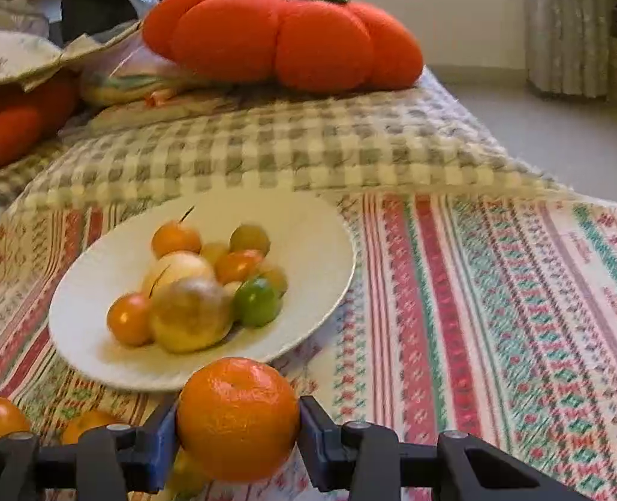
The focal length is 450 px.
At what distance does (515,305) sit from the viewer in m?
0.293

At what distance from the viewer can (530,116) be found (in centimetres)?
170.3

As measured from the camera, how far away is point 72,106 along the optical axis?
63.3 centimetres

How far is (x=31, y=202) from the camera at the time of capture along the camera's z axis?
0.413 meters

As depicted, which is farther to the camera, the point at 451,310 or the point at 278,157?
the point at 278,157

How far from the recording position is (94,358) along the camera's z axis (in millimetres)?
237

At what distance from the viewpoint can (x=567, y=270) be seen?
316 millimetres

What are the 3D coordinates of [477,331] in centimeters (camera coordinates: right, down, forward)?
(11.4, 5.0, 27.8)

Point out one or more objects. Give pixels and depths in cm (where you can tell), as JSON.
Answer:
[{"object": "tangerine", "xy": [238, 418], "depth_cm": 11.2}, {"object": "orange fruit", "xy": [86, 424]}]

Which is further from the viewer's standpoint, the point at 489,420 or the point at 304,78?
the point at 304,78

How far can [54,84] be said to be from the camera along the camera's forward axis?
577 mm

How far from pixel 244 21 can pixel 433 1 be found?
188.2 centimetres

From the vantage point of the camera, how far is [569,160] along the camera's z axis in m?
1.360

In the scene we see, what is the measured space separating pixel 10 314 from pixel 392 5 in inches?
84.97

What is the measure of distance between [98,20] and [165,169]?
2.708ft

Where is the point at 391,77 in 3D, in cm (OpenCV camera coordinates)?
(10.5, -21.0, 50.6)

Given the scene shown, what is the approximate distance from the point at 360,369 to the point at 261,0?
1.385 ft

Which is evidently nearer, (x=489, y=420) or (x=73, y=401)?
(x=489, y=420)
